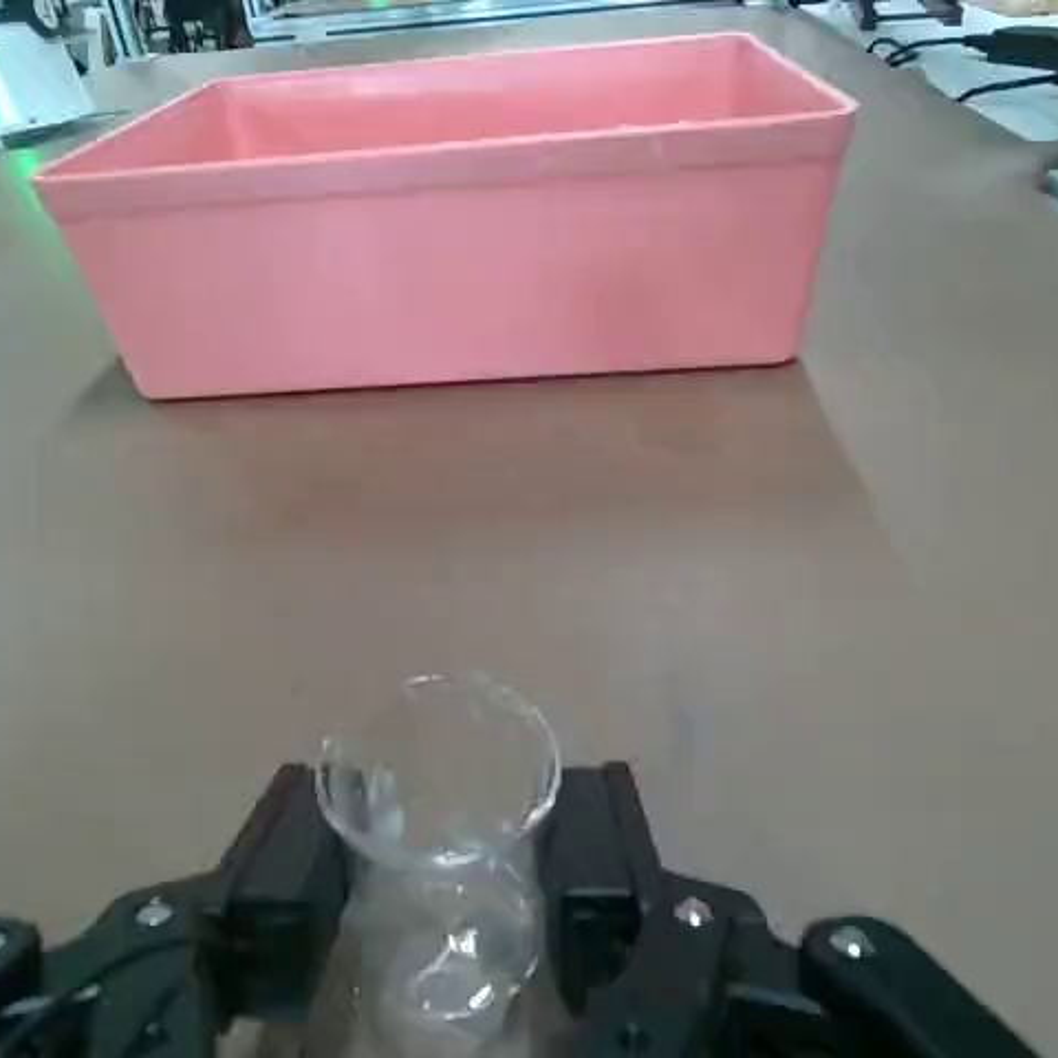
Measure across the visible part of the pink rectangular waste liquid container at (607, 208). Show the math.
Physical span ≈ 30.1 cm
Opposite edges: (65, 237), (831, 194)
Apparent span = sqrt((831 - 65)^2 + (237 - 194)^2) = 767 px
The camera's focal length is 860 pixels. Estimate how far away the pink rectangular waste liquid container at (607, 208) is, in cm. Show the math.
Distance = focal length * physical span / apparent span = 860 * 30.1 / 767 = 33.7 cm
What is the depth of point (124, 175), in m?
0.322
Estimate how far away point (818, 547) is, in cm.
27.3
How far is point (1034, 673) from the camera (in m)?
0.223
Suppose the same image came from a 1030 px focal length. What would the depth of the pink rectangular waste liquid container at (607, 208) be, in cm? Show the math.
Distance = focal length * physical span / apparent span = 1030 * 30.1 / 767 = 40.4 cm
